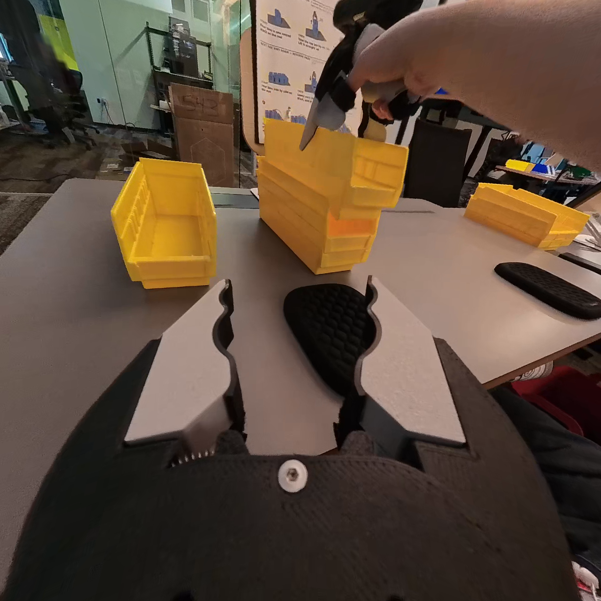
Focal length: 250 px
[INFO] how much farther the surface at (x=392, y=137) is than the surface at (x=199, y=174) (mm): 2922
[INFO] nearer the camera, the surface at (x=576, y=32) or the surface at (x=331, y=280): surface at (x=576, y=32)
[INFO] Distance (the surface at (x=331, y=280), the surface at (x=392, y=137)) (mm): 3889
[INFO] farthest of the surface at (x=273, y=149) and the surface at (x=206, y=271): surface at (x=273, y=149)
